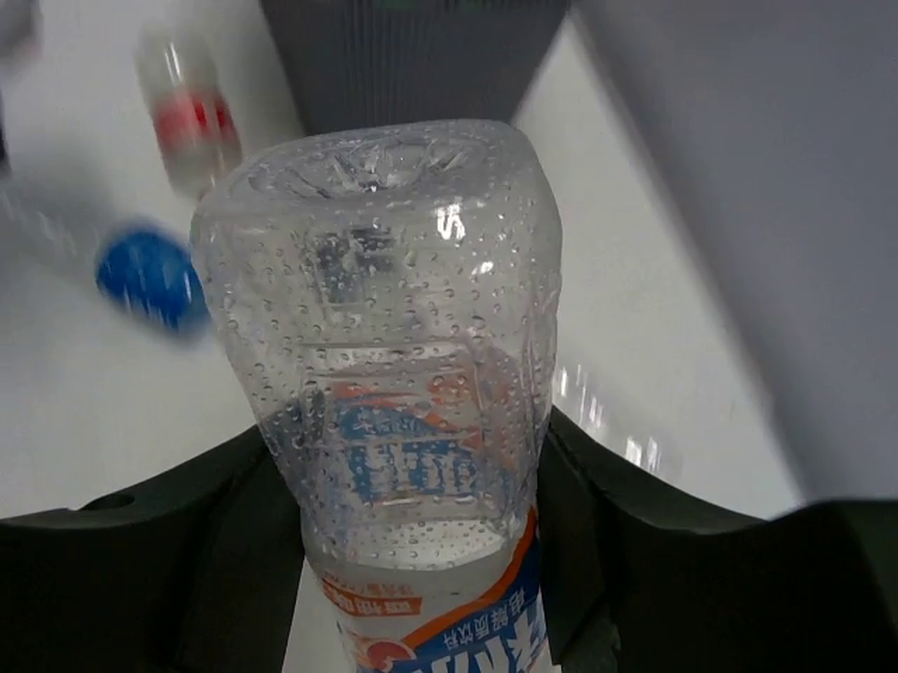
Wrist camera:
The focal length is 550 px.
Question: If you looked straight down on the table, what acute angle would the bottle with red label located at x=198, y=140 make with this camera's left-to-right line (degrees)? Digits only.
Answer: 67

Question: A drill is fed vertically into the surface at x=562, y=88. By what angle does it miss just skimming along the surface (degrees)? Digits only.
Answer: 90

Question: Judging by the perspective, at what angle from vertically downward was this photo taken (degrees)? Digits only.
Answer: 17

